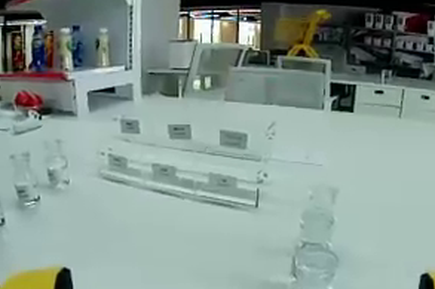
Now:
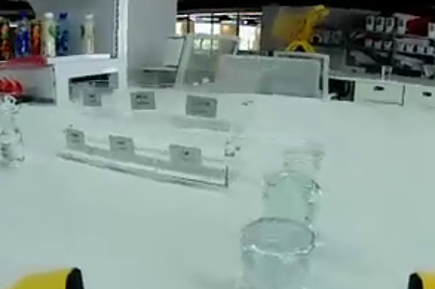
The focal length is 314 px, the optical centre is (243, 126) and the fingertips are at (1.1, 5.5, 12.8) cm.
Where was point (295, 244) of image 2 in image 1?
[328, 265]
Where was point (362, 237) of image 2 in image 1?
[368, 249]
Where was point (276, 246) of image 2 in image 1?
[316, 266]
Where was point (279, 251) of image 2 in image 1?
[318, 268]
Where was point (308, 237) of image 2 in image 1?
[335, 262]
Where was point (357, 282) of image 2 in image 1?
[364, 282]
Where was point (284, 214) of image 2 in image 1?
[315, 239]
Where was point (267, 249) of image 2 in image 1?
[311, 267]
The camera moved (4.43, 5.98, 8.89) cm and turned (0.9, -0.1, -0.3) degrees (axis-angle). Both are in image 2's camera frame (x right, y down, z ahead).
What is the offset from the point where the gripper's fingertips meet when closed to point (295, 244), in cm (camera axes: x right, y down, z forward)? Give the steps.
In image 1: (328, 265)
Lens distortion: too large to triangulate
Estimated depth ~ 14.9 cm
Right of the camera ~ 2.6 cm
Down from the camera ~ 6.0 cm
Offset = (right, down, depth) - fingertips = (2.6, 6.0, 14.9) - (1.1, 5.5, 12.8) = (1.5, 0.5, 2.1) cm
Between the fingers? no
